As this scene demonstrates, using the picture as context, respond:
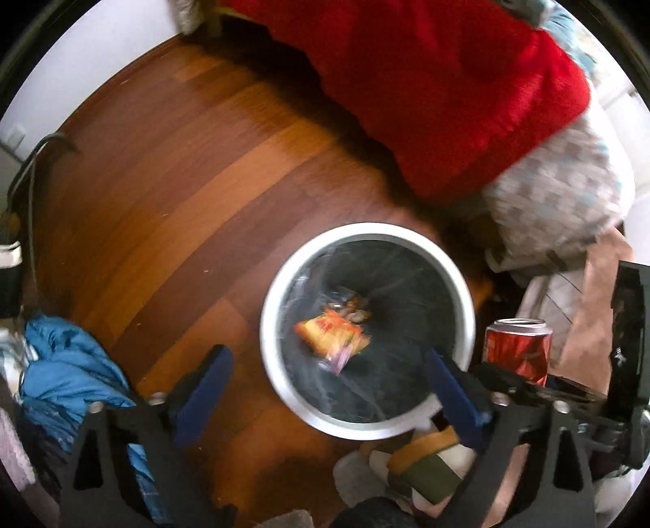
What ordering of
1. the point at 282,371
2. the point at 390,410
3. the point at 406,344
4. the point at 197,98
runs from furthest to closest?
the point at 197,98 > the point at 406,344 > the point at 390,410 > the point at 282,371

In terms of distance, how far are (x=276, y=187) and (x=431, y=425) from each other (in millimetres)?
606

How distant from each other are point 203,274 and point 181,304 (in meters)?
0.083

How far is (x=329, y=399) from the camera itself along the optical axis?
0.955 feet

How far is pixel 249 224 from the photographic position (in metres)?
0.527

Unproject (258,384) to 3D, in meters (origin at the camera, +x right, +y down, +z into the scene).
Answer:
(-0.142, 0.230, 0.474)

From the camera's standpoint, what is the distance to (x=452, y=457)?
25.6 centimetres

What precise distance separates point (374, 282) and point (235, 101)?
66.3 cm

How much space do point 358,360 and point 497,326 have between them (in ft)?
0.991

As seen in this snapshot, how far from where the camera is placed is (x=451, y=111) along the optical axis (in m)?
0.320

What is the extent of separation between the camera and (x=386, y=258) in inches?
12.92

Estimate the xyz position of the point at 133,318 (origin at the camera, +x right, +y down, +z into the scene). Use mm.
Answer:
(-457, 103, 451)

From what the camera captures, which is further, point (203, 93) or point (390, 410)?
point (203, 93)

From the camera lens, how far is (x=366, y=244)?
0.298m

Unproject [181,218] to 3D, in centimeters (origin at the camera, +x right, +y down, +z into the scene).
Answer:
(-34.3, -13.4, 50.7)

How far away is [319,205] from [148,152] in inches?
21.16

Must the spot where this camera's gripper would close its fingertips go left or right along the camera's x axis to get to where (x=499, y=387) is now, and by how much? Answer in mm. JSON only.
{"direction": "right", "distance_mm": 121}

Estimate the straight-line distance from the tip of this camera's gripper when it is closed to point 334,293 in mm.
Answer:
370

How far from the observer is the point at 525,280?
0.513m

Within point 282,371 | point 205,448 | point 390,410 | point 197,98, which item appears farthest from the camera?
point 197,98

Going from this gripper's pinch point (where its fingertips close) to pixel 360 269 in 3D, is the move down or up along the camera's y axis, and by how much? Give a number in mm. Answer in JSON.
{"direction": "up", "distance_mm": 44}

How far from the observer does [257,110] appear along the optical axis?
1.908 ft

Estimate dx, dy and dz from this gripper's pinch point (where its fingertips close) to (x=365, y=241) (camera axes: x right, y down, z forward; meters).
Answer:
(0.046, -0.074, 0.162)

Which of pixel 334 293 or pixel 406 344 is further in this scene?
pixel 334 293

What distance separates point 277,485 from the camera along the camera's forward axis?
17.00 inches

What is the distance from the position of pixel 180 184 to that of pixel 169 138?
18.9 centimetres

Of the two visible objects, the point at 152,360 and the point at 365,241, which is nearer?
the point at 365,241
